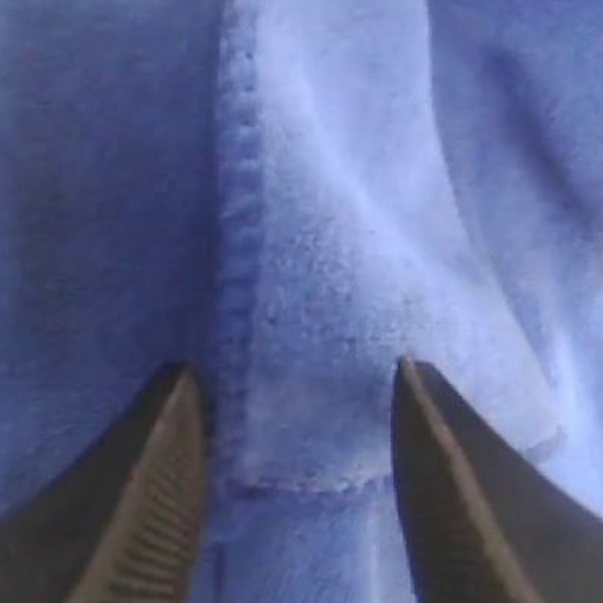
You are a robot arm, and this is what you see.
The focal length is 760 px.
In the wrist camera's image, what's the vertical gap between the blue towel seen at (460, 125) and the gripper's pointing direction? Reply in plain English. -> Offset is 2.6cm up.
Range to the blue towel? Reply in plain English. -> About 18.9cm from the camera.
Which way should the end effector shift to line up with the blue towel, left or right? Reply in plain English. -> Right.
